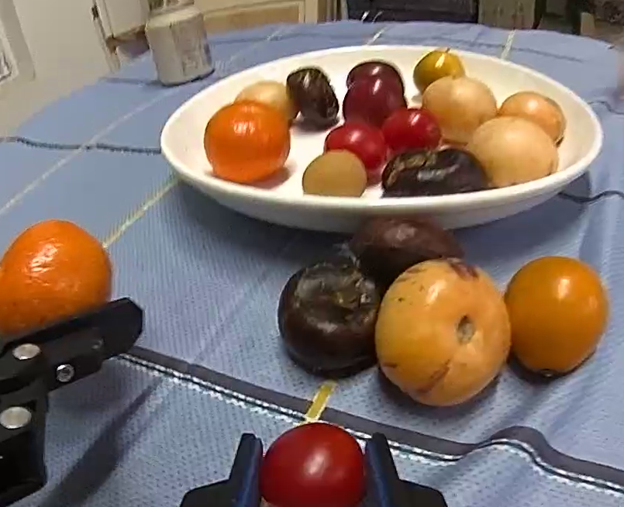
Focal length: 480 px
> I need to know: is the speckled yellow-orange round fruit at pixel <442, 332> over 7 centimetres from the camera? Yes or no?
Yes.
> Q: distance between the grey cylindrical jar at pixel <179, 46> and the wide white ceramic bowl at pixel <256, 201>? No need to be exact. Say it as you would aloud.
Thirty-seven centimetres.
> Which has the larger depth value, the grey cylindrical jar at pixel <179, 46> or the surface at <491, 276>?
The grey cylindrical jar at pixel <179, 46>.
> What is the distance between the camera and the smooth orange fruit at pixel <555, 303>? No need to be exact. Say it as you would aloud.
Thirteen centimetres.
